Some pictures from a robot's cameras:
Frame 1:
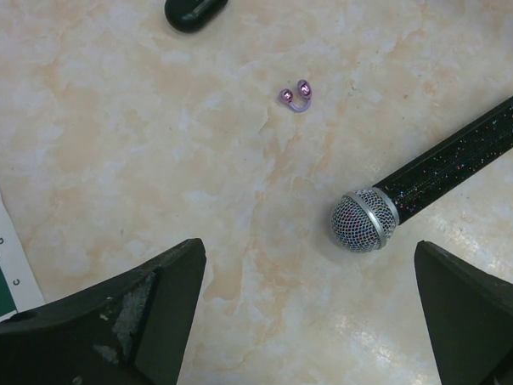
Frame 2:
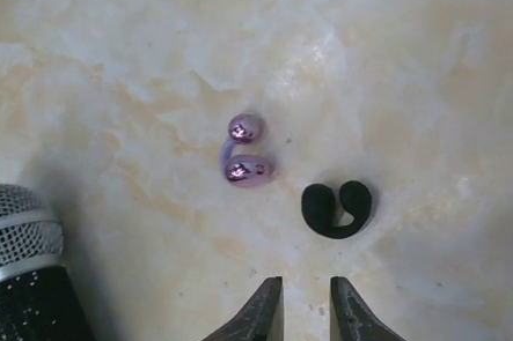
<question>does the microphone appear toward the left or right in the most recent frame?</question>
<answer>left</answer>
